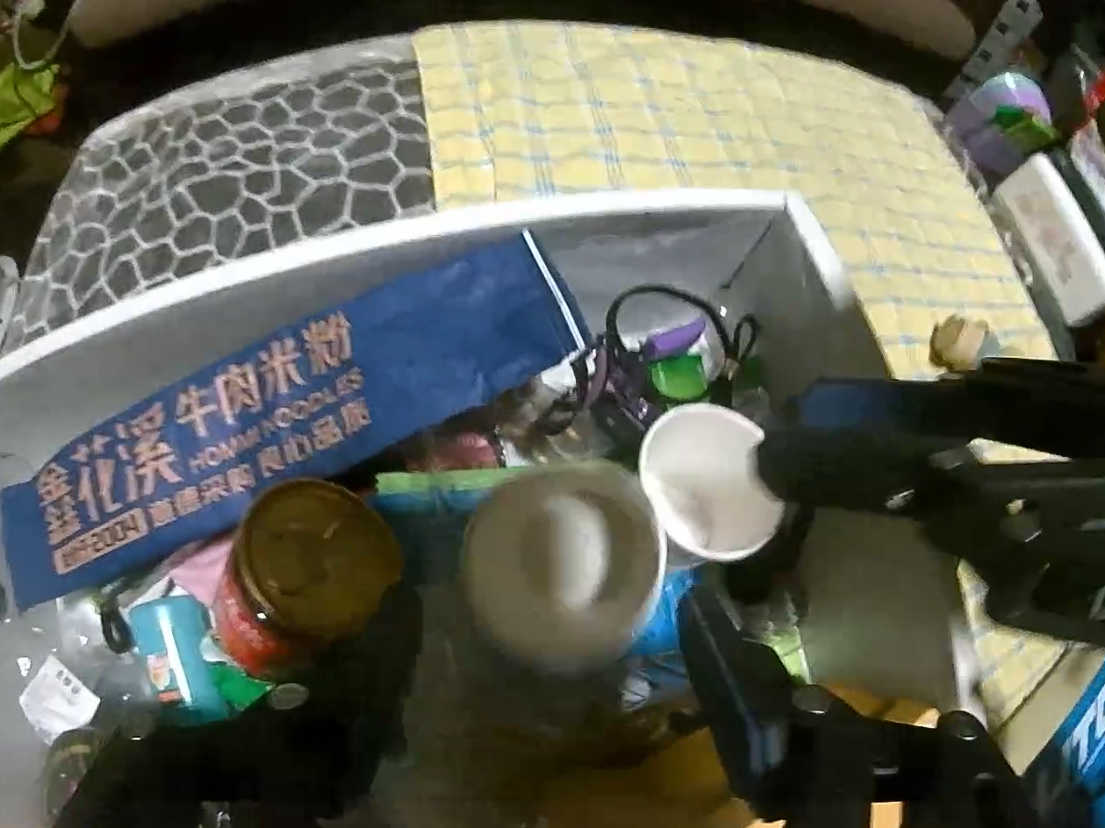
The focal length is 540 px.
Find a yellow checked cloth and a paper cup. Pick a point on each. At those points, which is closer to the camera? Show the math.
Yellow checked cloth: pixel (529, 108), depth ≈ 31.0 cm
Paper cup: pixel (705, 491), depth ≈ 17.1 cm
Compare the depths: 17.1 < 31.0
Closer to the camera: paper cup
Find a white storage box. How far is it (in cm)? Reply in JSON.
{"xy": [759, 254], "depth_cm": 20.4}
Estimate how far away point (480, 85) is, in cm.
31.3
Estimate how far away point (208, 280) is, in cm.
14.3
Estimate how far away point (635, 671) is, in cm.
17.8
